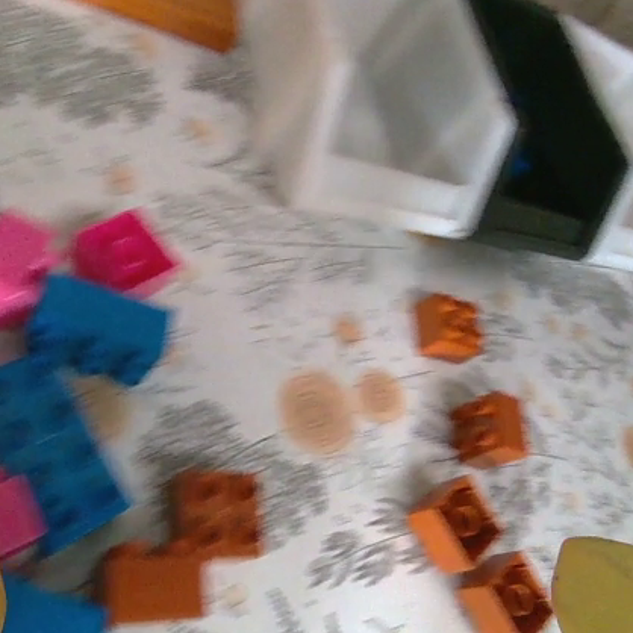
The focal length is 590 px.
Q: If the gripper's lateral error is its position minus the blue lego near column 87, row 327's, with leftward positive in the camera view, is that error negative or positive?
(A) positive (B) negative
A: (B) negative
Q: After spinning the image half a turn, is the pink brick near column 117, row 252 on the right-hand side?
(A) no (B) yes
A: (B) yes
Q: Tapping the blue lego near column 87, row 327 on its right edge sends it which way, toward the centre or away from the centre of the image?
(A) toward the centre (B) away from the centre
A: (B) away from the centre
